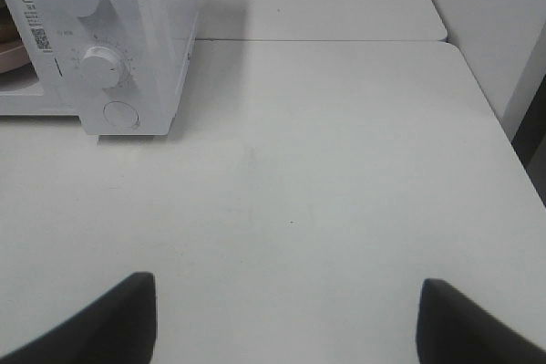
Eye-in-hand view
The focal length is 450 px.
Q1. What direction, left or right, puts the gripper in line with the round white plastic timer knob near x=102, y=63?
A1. Left.

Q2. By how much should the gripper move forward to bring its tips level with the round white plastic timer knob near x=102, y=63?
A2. 34.1 cm.

